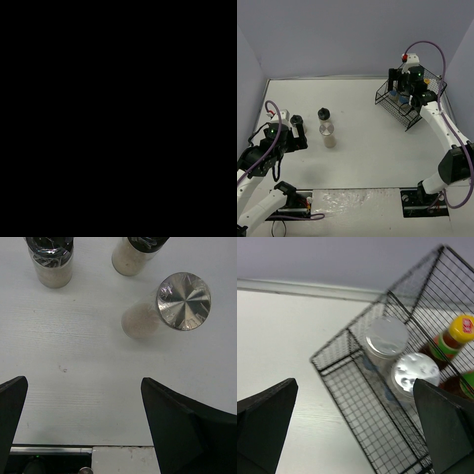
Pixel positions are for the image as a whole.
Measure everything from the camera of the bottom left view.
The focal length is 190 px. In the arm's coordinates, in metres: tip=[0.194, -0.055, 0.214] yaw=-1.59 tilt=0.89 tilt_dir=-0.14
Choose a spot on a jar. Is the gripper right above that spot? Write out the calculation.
Jar: at (181, 296)
Going straight down, the gripper lands at: (71, 368)
Gap right in the picture ≈ 0.116 m
Gap up in the picture ≈ 0.088 m
Picture right, in the arm's axes = (cos(yaw), sin(yaw)) = (cos(-1.59), sin(-1.59)) = (-0.019, -1.000)
Picture up, in the arm's axes = (-sin(yaw), cos(yaw)) = (1.000, -0.019)
Move = gap right × picture right + gap up × picture up = 0.116 × (-0.019, -1.000) + 0.088 × (1.000, -0.019) = (0.086, -0.118) m
Target = tip + move = (0.194, -0.055) + (0.086, -0.118) = (0.280, -0.173) m
Distance to move = √(0.086² + (-0.118)²) = 0.146 m
Lined up (within 0.02 m)? 0.146 ≥ 0.02, so no
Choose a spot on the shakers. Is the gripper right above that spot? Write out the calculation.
Shakers: at (48, 259)
Going straight down, the gripper lands at: (71, 368)
Gap right in the picture ≈ -0.036 m
Gap up in the picture ≈ 0.142 m
Picture right, in the arm's axes = (cos(yaw), sin(yaw)) = (cos(-1.59), sin(-1.59)) = (-0.019, -1.000)
Picture up, in the arm's axes = (-sin(yaw), cos(yaw)) = (1.000, -0.019)
Move = gap right × picture right + gap up × picture up = -0.036 × (-0.019, -1.000) + 0.142 × (1.000, -0.019) = (0.143, 0.033) m
Target = tip + move = (0.194, -0.055) + (0.143, 0.033) = (0.337, -0.022) m
Distance to move = √(0.143² + 0.033²) = 0.147 m
Lined up (within 0.02 m)? 0.147 ≥ 0.02, so no
